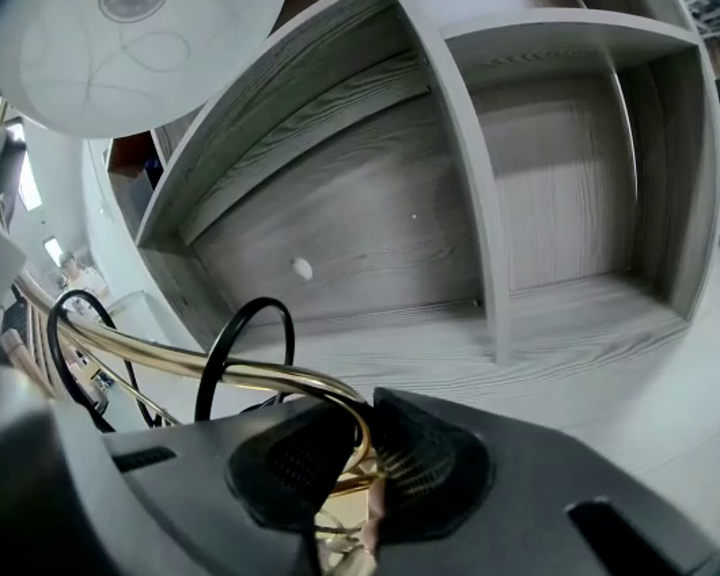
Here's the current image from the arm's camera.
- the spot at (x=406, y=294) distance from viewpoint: 307 mm
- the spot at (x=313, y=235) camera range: 317 mm
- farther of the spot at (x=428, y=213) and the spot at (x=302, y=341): the spot at (x=302, y=341)
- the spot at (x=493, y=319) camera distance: 155 mm
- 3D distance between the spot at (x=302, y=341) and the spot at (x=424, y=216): 281 mm
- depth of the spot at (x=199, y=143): 163 mm
